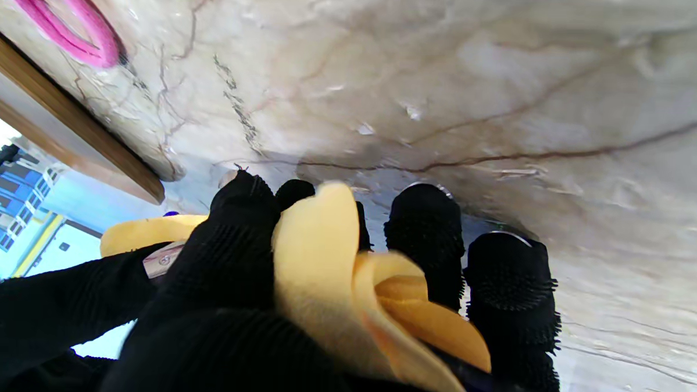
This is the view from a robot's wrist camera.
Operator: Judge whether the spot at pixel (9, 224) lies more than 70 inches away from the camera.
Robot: no
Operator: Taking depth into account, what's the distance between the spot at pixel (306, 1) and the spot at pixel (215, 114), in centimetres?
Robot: 7 centimetres
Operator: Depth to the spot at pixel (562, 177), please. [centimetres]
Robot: 7 centimetres
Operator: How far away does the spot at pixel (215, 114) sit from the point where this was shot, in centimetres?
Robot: 12 centimetres
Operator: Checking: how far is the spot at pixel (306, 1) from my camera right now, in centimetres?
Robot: 6 centimetres
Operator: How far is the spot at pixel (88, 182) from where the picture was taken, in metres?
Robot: 0.60 metres
